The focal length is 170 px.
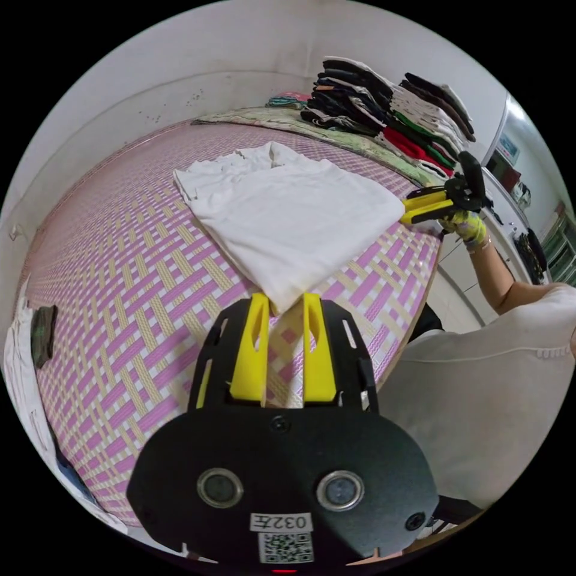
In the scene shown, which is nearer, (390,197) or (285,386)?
(285,386)

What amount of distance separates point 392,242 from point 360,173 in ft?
0.945

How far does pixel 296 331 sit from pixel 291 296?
37 millimetres

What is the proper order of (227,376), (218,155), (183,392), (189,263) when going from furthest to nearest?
1. (218,155)
2. (189,263)
3. (183,392)
4. (227,376)

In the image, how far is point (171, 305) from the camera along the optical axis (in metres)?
0.170

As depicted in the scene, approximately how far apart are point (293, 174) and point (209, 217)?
0.579 ft

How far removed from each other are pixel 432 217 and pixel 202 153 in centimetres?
69.3

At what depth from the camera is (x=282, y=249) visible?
0.568 ft

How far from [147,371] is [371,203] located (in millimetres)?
394

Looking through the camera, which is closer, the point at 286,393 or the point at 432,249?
the point at 286,393

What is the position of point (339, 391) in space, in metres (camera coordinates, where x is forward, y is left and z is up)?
(0.062, -0.021, -0.041)

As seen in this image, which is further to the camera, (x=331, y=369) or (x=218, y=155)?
(x=218, y=155)

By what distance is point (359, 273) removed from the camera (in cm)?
21.0

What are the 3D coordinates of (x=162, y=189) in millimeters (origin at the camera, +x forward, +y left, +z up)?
(301, 317, 262)

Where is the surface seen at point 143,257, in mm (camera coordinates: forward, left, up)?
(199, 224, 57)

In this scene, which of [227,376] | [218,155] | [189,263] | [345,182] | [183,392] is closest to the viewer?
[227,376]

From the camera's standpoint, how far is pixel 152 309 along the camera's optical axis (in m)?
0.165

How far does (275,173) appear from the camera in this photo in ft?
0.841

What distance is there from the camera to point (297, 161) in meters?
0.324

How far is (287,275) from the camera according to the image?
0.531 feet

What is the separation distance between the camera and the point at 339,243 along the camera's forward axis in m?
0.188

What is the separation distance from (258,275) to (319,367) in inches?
4.46

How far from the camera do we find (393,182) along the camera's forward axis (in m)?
0.385
